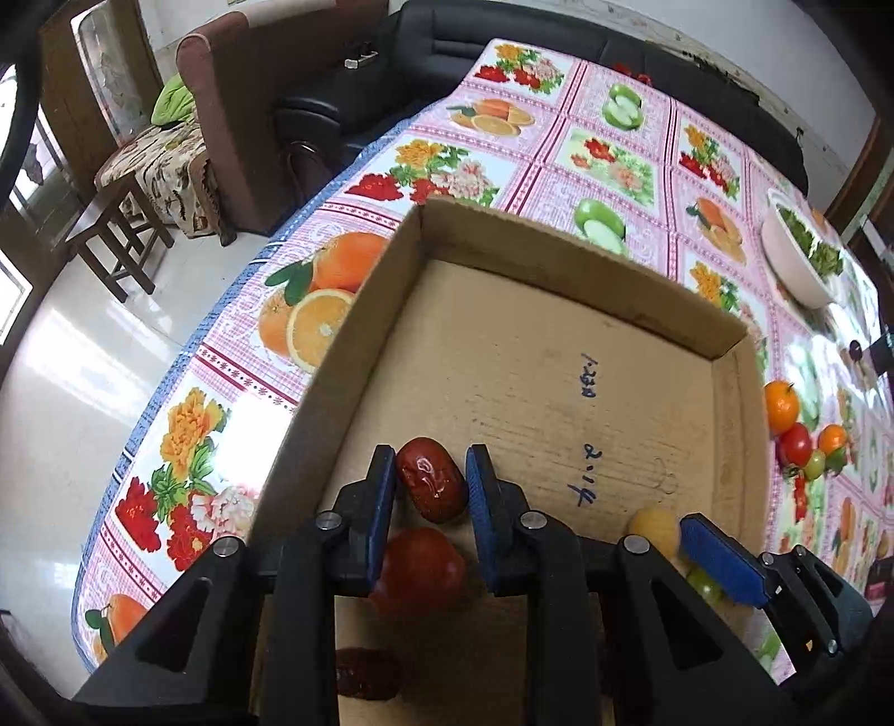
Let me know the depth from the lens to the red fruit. Looks like 92 mm.
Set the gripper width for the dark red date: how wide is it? Maybe 20 mm.
